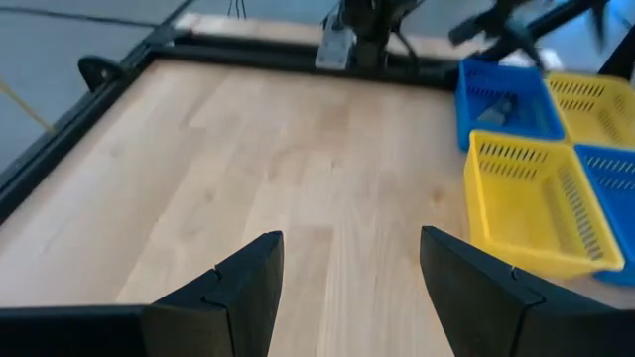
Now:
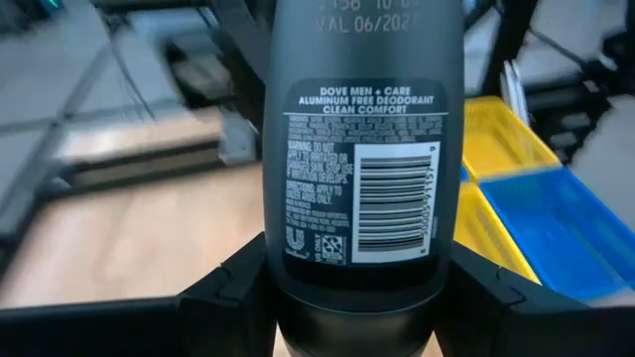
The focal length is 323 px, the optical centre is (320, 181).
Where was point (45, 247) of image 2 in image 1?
[147, 91]
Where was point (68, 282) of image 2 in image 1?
[160, 122]
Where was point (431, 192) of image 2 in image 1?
out of view
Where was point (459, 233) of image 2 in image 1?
[532, 192]
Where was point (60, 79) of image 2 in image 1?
out of view
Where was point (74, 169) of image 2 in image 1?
[184, 36]
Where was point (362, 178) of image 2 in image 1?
out of view
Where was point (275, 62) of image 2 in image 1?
moved
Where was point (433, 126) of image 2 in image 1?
out of view
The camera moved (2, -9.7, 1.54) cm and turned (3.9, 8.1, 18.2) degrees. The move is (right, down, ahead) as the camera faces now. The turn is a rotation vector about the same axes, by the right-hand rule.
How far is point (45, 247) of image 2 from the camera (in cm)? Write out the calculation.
In image 1: (147, 91)
Lens distortion: small
With the camera's turn undone = (147, 91) rotated by (-3.9, -8.1, -18.2) degrees = (68, 177)
Disparity in y = 177 - 247 = -70 px
Pixels from centre = 177 - 181 = -4 px
Depth = (focal length * move down - pixels from centre * move ahead) / disparity = (323 * (-9.7) - (-4) * 1.54) / (-70) = (-3133.1 - (-6.16)) / (-70) = -3126.94 / (-70) = 44.7 cm
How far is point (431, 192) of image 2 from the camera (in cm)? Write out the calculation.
In image 1: out of view, so can't triangulate
Depth: about 6.8 cm
